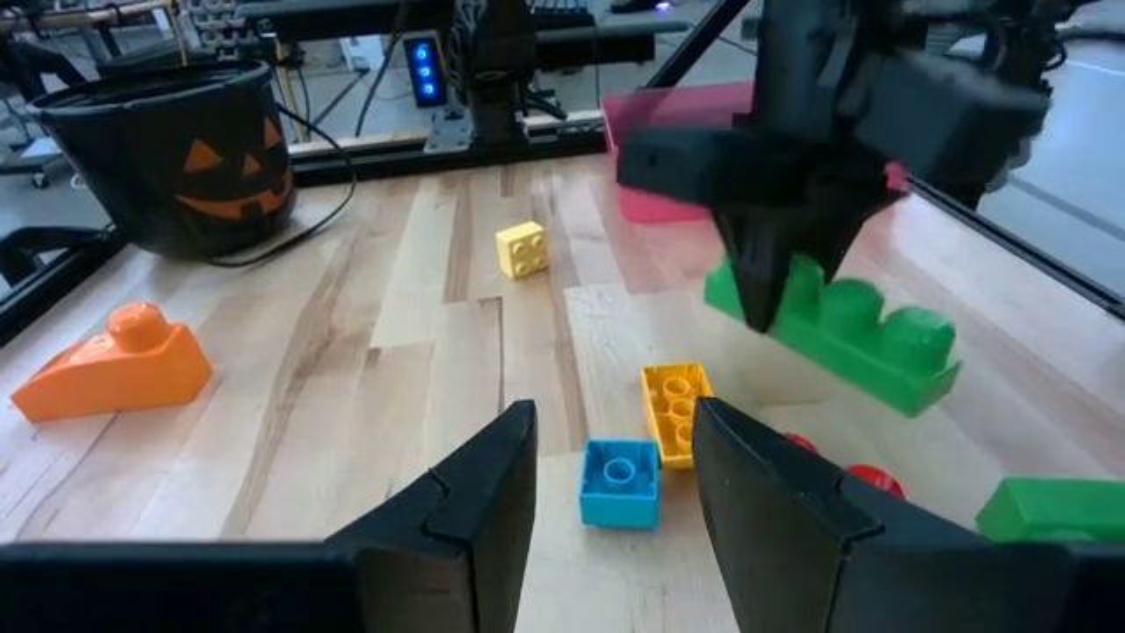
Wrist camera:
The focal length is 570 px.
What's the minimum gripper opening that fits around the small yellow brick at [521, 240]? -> The small yellow brick at [521, 240] has a width of 0.037 m.
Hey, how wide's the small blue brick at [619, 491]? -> From the image, the width of the small blue brick at [619, 491] is estimated at 0.032 m.
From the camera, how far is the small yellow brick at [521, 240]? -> Measured from the camera, the small yellow brick at [521, 240] is 0.415 m away.
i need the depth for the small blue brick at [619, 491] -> In camera coordinates, the small blue brick at [619, 491] has a depth of 0.234 m.
